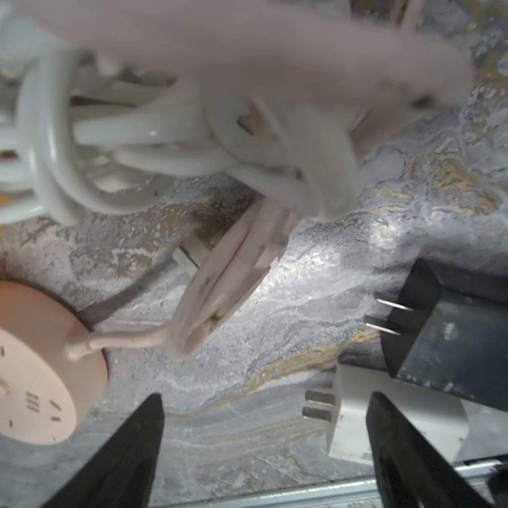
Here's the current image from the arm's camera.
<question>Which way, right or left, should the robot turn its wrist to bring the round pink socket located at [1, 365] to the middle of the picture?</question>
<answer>left</answer>
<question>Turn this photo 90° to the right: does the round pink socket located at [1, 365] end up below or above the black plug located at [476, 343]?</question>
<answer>above</answer>
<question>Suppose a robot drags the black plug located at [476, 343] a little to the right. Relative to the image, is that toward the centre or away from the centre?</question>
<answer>away from the centre</answer>
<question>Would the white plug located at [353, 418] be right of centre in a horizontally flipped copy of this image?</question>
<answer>no</answer>
